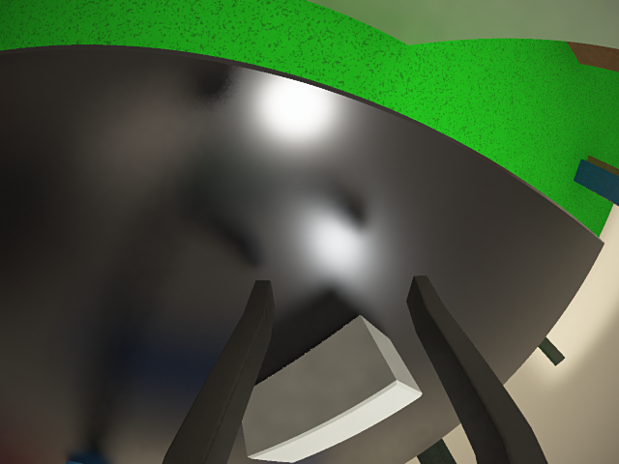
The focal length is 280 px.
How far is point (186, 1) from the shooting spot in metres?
0.592

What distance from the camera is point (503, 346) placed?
0.261 metres

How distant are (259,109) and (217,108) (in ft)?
0.046

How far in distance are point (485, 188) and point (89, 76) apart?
0.590 ft

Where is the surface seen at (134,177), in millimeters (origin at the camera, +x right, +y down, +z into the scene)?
(-60, -19, 82)

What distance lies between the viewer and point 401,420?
27.9 centimetres

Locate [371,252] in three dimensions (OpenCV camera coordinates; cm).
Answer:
(2.9, 1.0, 12.5)

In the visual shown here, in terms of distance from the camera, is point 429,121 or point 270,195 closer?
point 270,195

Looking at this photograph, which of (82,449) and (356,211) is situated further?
(82,449)

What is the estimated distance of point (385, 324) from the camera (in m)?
0.156

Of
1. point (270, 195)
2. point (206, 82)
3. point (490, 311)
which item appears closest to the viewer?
point (206, 82)

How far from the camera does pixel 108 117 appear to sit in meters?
0.070

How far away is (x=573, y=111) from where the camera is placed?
1193 mm

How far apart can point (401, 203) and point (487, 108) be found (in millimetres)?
1343

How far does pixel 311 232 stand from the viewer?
0.112 m

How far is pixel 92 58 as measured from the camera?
5.8 centimetres

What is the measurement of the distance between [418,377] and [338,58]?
92.9cm
